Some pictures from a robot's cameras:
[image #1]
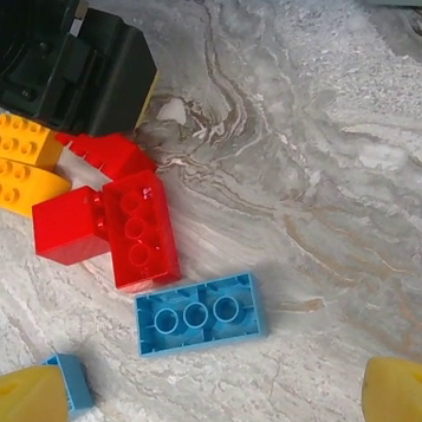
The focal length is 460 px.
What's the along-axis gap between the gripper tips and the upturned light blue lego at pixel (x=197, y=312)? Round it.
12 centimetres
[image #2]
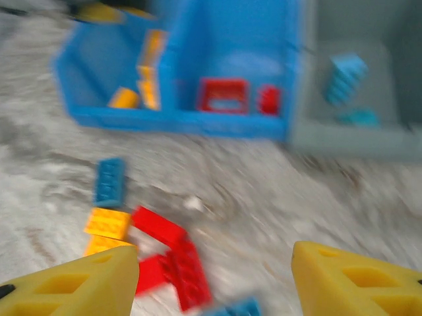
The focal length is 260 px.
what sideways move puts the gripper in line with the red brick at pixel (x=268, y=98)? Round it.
right by 8 centimetres
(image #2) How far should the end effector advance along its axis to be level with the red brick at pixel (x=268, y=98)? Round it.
28 centimetres
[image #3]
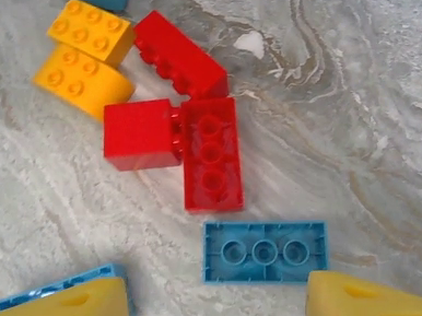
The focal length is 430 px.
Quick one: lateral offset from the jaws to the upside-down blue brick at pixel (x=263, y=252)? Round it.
right by 3 centimetres
